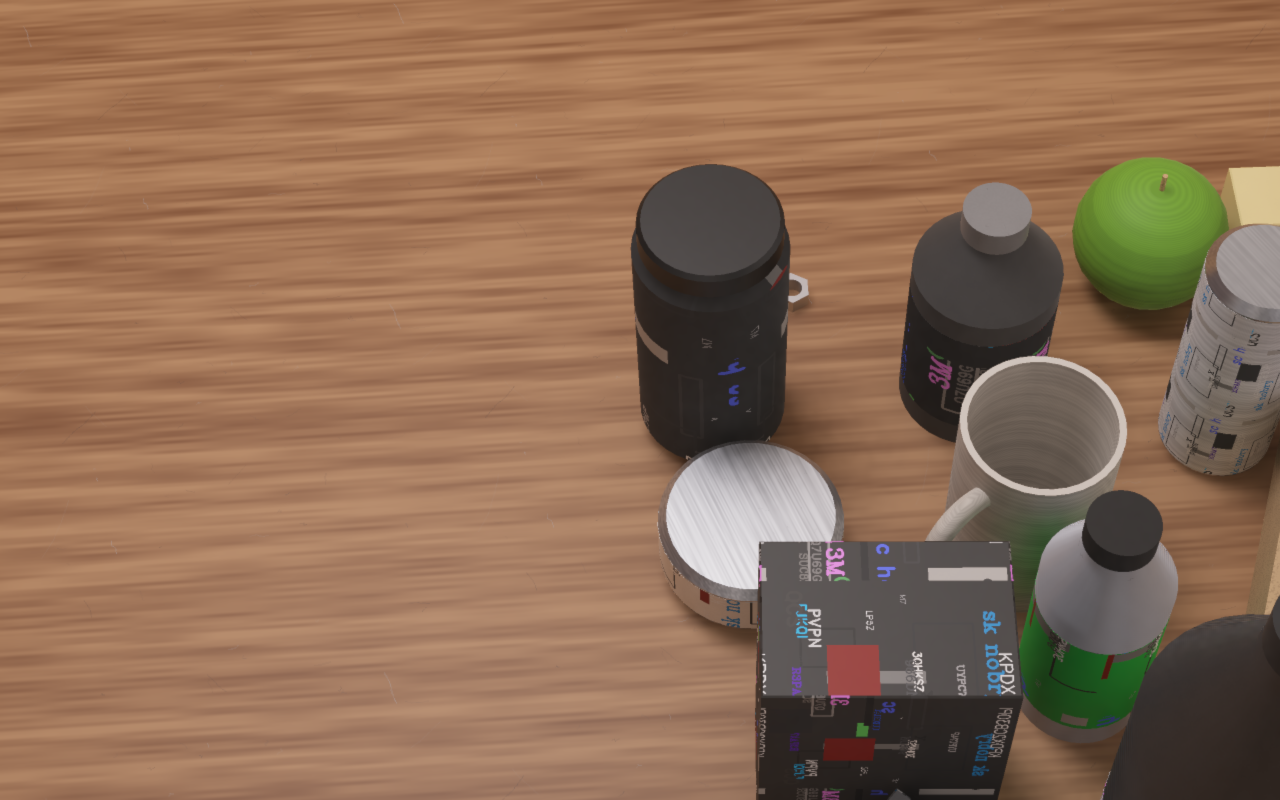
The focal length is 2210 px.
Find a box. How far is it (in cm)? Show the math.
Position in the image: (885, 669)
Opposite edges: (756, 670), (1020, 670)
Span in the image = 1020 - 756 = 264 px
True span ≈ 9.8 cm
Depth = focal length * true span / span in the image = 2210 * 9.8 / 264 = 82.0 cm
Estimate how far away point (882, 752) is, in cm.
85.5
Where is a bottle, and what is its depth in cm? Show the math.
Position in the image: (1096, 619)
Opposite edges: (1031, 599), (1163, 632)
Span in the image = sqrt((1163 - 1031)^2 + (632 - 599)^2) = 136 px
True span ≈ 5.4 cm
Depth = focal length * true span / span in the image = 2210 * 5.4 / 136 = 87.8 cm
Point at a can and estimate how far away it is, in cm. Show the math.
Position in the image: (733, 520)
Opposite edges: (675, 592), (807, 457)
Span in the image = sqrt((807 - 675)^2 + (592 - 457)^2) = 189 px
True span ≈ 8.8 cm
Depth = focal length * true span / span in the image = 2210 * 8.8 / 189 = 102.9 cm
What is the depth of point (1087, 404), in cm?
96.9
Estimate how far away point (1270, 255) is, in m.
0.950
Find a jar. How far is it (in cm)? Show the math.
Position in the image: (710, 308)
Opposite edges: (635, 315), (787, 306)
Span in the image = sqrt((787 - 635)^2 + (315 - 306)^2) = 152 px
True span ≈ 6.7 cm
Depth = focal length * true span / span in the image = 2210 * 6.7 / 152 = 97.4 cm
